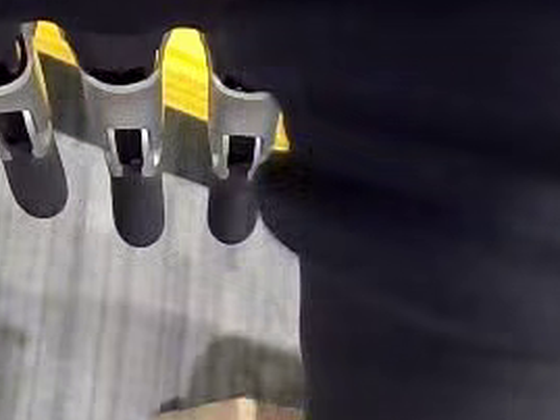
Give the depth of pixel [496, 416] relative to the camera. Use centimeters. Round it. Pixel [496, 416] sits about 7 centimeters away.
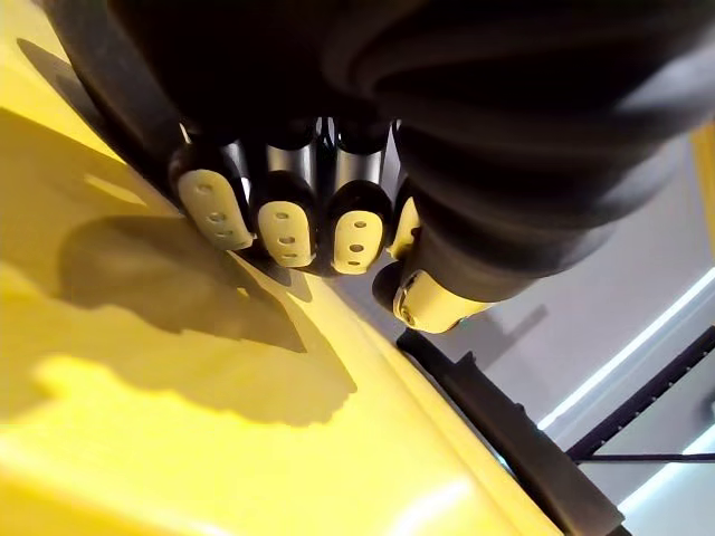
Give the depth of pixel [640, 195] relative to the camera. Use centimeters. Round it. Pixel [640, 195] sits about 6 centimeters away.
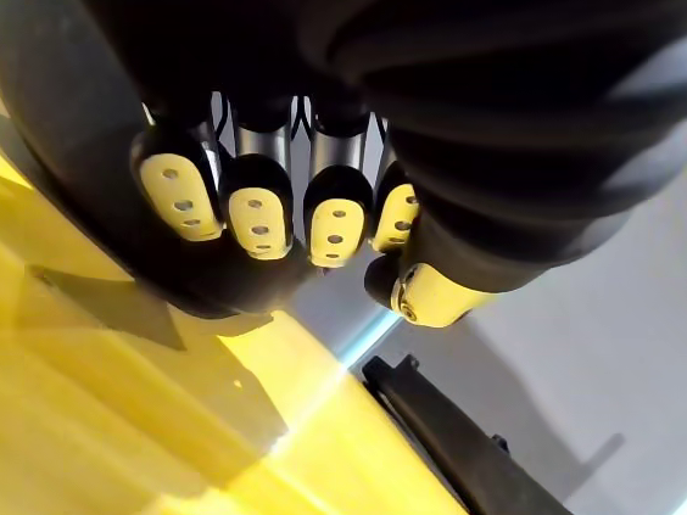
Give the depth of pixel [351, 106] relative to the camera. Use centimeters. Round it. Pixel [351, 106] sits about 9 centimeters away.
